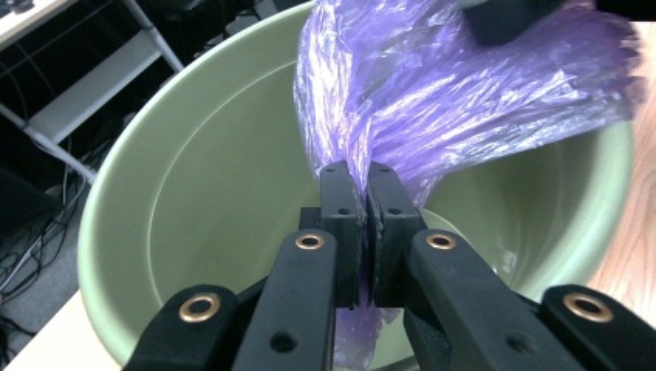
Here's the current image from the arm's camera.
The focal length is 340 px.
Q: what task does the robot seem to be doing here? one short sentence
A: It seems to be putting a purple plastic bag into a green bin or taking it out.
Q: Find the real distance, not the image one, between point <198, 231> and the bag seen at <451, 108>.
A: 162mm
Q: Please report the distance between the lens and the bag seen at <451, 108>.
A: 110mm
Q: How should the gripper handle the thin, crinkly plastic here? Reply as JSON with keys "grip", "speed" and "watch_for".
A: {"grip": "pinch a gathered bunch firmly between the fingertips", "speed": "slow and smooth", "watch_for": "film tearing, slipping or snagging on the fingers"}
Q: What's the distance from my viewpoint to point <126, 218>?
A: 162mm
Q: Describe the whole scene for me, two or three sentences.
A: A black two-finger gripper is pinching a shiny, translucent purple plastic bag over a round, light green bin. The bin is on or beside a light wood-look surface. Off to the left there's a pale metal frame and a tangle of dark cables on a grey floor.
